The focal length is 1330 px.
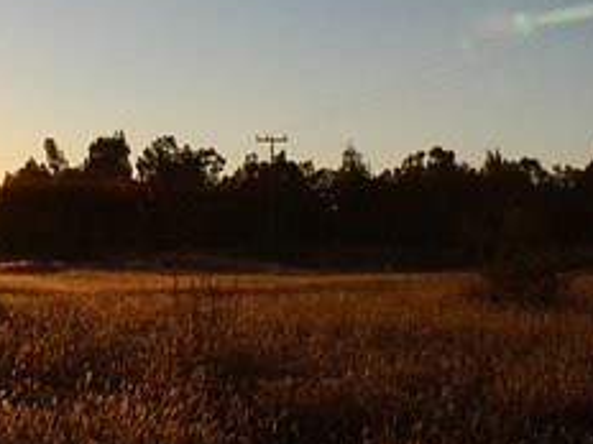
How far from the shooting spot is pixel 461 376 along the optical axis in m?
9.98

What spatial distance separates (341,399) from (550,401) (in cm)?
132

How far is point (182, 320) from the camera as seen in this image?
14.3 m

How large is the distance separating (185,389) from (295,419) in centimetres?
83

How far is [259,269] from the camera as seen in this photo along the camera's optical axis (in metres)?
62.3

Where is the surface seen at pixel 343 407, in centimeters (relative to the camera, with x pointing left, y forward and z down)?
(-28, 851, 114)

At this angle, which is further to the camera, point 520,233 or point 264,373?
point 520,233

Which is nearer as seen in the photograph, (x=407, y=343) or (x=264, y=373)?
(x=264, y=373)

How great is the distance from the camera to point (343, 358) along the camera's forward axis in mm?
10983

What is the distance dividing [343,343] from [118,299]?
14.4 m

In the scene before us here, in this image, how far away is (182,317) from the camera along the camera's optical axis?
14655 millimetres

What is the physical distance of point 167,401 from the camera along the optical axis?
26.7 ft

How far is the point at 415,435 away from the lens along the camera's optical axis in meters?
7.51

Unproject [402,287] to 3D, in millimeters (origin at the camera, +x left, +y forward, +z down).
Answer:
(-2646, 34760, 1630)

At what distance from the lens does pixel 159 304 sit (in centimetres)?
2205

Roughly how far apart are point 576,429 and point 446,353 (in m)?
3.92

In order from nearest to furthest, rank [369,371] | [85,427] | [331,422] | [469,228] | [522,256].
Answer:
[85,427], [331,422], [369,371], [522,256], [469,228]

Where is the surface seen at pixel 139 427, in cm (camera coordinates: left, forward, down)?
(80, 685, 104)

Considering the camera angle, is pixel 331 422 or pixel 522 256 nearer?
pixel 331 422

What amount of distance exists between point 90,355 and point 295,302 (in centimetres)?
1232

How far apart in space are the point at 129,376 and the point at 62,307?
474 inches

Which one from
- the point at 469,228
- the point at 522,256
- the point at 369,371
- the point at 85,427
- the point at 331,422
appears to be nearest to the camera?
the point at 85,427

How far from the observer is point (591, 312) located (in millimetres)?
20650
